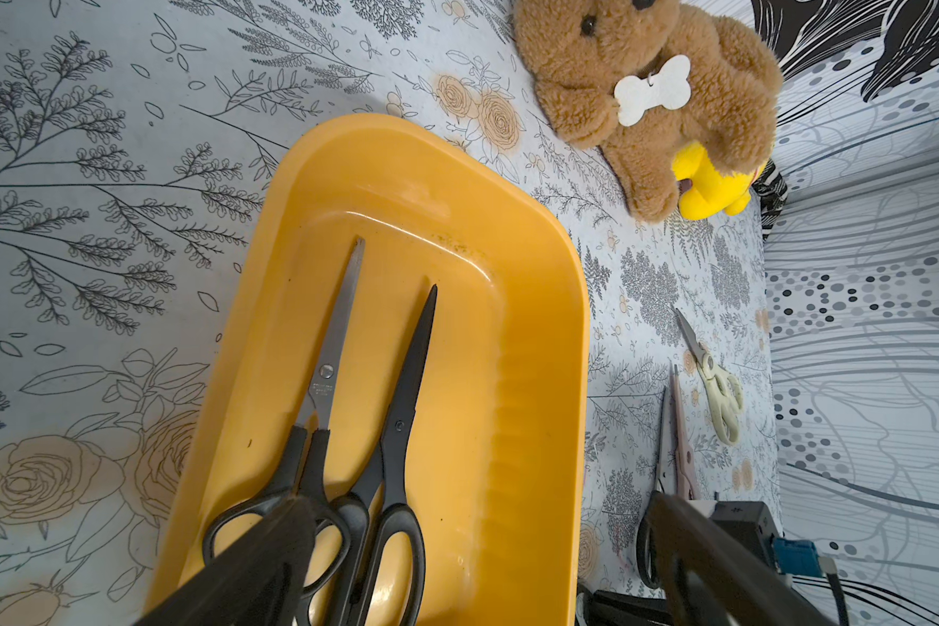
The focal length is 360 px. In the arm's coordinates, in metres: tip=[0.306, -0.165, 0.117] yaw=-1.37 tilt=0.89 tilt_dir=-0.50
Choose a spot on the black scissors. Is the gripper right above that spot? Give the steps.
Black scissors: pixel (317, 403)
Going straight down, the gripper lands at: (342, 450)
Gap right in the picture ≈ -0.014 m
Gap up in the picture ≈ 0.021 m
Picture right, in the arm's axes = (cos(yaw), sin(yaw)) = (cos(-1.37), sin(-1.37)) = (0.199, -0.980)
Picture up, in the arm's axes = (-sin(yaw), cos(yaw)) = (0.980, 0.199)
Move = gap right × picture right + gap up × picture up = -0.014 × (0.199, -0.980) + 0.021 × (0.980, 0.199) = (0.018, 0.018) m
Goal = tip + move = (0.306, -0.165) + (0.018, 0.018) = (0.324, -0.147) m
Length of the move = √(0.018² + 0.018²) = 0.025 m
Lined up (within 0.02 m)? 0.025 ≥ 0.02, so no
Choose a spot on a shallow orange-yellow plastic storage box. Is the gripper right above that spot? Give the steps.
Shallow orange-yellow plastic storage box: pixel (370, 178)
Going straight down, the gripper lands at: (342, 450)
Gap right in the picture ≈ -0.003 m
Gap up in the picture ≈ 0.120 m
Picture right, in the arm's axes = (cos(yaw), sin(yaw)) = (cos(-1.37), sin(-1.37)) = (0.199, -0.980)
Picture up, in the arm's axes = (-sin(yaw), cos(yaw)) = (0.980, 0.199)
Move = gap right × picture right + gap up × picture up = -0.003 × (0.199, -0.980) + 0.120 × (0.980, 0.199) = (0.117, 0.027) m
Goal = tip + move = (0.306, -0.165) + (0.117, 0.027) = (0.423, -0.138) m
Length of the move = √(0.117² + 0.027²) = 0.120 m
Lined up (within 0.02 m)? 0.120 ≥ 0.02, so no
